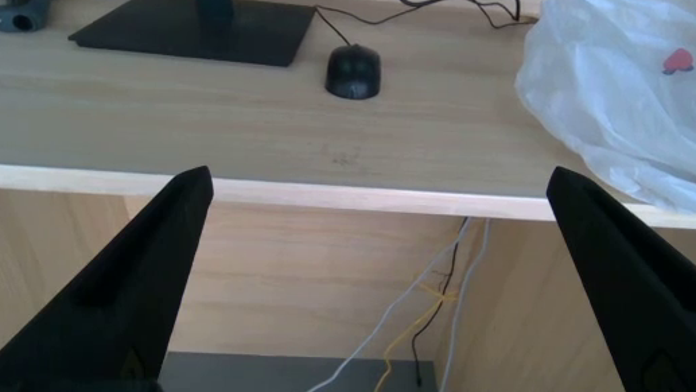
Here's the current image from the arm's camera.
| the mouse width | 4.7 cm. |
| foreground pick, the bag vs the mouse | The bag. |
